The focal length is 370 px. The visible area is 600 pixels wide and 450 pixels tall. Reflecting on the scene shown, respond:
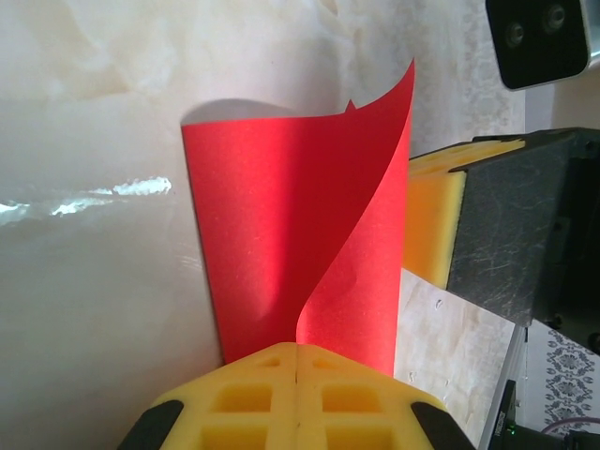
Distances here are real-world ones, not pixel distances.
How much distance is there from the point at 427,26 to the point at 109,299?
206 mm

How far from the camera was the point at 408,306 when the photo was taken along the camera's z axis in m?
0.193

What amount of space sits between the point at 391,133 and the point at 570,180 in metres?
0.051

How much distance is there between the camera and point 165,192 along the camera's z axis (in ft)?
0.251

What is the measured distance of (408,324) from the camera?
19.4cm

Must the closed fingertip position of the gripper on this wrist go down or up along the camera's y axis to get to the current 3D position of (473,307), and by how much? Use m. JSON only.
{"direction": "down", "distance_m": 0.035}

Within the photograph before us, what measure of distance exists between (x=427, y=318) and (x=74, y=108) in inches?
8.21

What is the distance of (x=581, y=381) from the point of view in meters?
0.685

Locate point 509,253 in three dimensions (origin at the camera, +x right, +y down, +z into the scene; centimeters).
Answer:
(5.6, 0.7, 9.4)

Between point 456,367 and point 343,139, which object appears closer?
point 343,139

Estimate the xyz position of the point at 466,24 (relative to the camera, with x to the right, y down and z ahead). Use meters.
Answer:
(0.121, -0.143, 0.257)

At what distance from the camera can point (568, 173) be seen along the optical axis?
3.81 inches

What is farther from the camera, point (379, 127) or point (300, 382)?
point (379, 127)

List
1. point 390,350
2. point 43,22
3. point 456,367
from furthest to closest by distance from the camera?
point 456,367
point 390,350
point 43,22

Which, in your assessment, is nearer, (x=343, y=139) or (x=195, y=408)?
(x=195, y=408)

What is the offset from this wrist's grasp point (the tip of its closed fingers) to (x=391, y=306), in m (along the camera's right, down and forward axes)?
(0.025, -0.014, 0.004)

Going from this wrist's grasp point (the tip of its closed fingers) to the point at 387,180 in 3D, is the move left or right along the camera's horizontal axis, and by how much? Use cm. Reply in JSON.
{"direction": "right", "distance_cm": 2.2}

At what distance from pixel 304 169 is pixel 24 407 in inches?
2.90

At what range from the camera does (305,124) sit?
98 mm

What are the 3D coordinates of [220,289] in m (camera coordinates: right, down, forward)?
(-0.017, 0.014, 0.085)

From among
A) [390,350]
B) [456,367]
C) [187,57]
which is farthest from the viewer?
[456,367]

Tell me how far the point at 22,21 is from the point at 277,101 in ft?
0.197

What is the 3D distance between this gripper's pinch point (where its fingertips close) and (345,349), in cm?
1.3

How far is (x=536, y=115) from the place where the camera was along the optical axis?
22.60 inches

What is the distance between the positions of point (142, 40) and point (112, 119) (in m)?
0.017

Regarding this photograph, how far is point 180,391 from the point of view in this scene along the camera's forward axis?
6.7 centimetres

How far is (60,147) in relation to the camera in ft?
0.198
